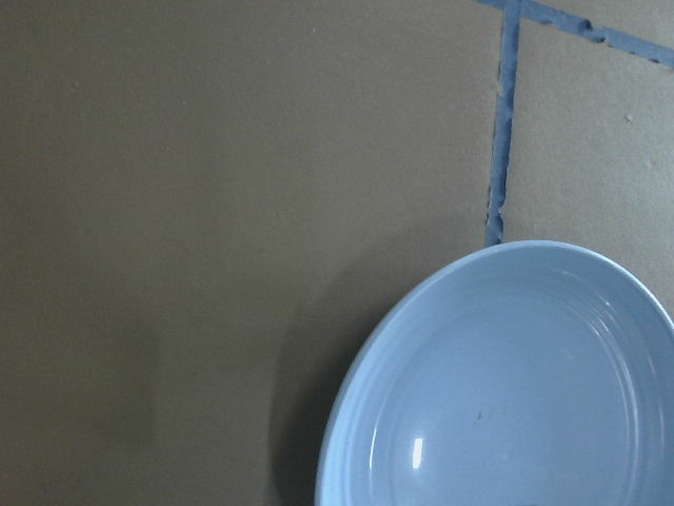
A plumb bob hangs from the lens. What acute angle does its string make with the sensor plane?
71 deg

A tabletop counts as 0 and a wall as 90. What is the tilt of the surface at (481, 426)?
1 deg

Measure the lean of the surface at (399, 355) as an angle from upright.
61 deg

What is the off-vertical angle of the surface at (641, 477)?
65 deg

